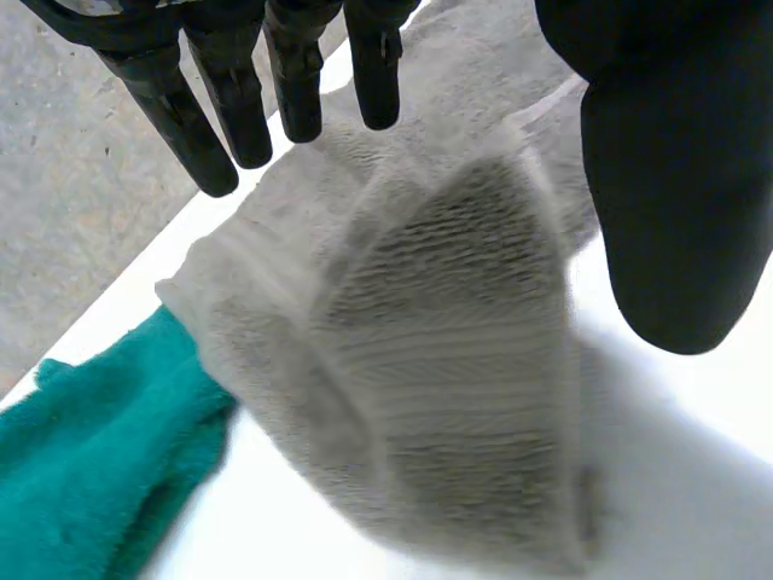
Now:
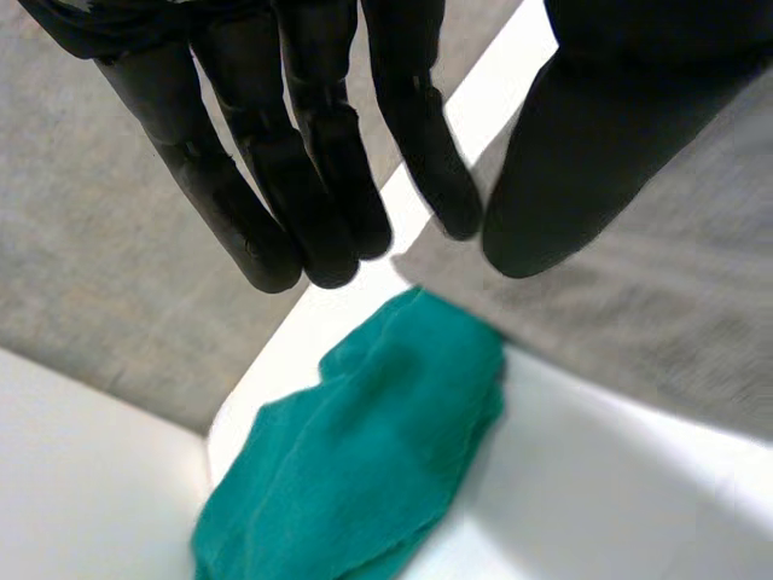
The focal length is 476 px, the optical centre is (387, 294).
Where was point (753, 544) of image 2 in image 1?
out of view
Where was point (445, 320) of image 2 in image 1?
[184, 335]
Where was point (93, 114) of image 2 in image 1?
out of view
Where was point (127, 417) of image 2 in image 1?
out of view
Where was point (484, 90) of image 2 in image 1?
[340, 70]
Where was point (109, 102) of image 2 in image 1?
out of view
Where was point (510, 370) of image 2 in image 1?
[242, 407]
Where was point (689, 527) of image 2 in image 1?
out of view
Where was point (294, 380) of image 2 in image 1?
hidden
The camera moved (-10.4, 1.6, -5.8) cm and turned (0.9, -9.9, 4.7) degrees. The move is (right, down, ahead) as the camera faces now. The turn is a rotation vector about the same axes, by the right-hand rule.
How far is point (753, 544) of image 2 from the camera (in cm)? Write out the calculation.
Match in image 1: out of view, so can't triangulate
Depth by eye ≈ 17.5 cm
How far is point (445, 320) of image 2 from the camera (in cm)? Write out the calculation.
Match in image 1: (184, 335)
Lens distortion: small
Without the rotation = (184, 335) rotated by (-0.9, 9.9, -4.7) degrees = (279, 352)
Shift in x = 279 − 445 = -166 px
Pixels from centre = 279 − 387 = -108 px
Depth = (focal length × move right − pixels from centre × move ahead) / shift = (476 × (-10.4) − (-108) × (-5.8)) / (-166) = (-4950.4 − 626.4) / (-166) = -5576.8 / (-166) = 33.6 cm
